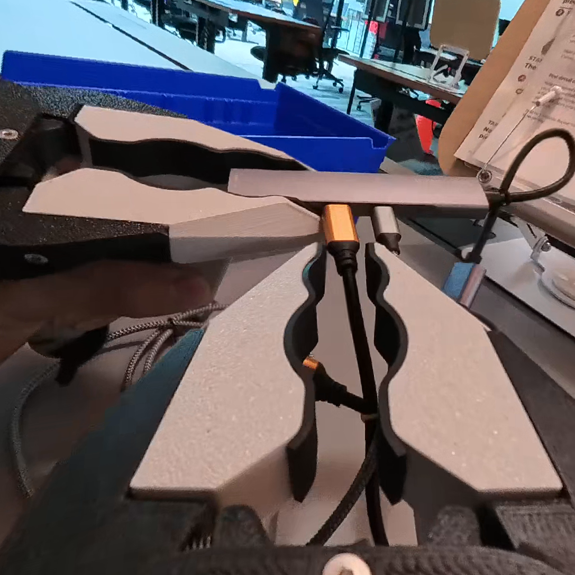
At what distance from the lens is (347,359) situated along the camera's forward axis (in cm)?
28.9

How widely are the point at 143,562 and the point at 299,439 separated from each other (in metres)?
0.03

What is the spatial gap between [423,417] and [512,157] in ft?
1.09

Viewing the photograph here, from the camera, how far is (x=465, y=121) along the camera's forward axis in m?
0.38

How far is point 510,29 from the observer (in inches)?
14.35

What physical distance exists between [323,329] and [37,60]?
1.155ft

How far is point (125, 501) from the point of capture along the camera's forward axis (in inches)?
2.60

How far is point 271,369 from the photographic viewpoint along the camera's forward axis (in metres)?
0.09

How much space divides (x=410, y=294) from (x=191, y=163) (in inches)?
4.49

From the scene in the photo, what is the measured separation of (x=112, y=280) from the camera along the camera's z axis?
164 millimetres

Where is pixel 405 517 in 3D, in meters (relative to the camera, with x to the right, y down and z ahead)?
(0.059, 0.112, 0.201)

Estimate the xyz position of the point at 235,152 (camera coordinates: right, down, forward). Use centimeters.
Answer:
(-1.9, -5.4, 17.3)

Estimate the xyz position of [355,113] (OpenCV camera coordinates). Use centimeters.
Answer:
(80.0, -192.7, 464.9)

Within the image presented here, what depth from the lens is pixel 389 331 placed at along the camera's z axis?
0.10 meters

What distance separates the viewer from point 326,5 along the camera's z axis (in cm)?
373.5

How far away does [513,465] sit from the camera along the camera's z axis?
0.204 ft
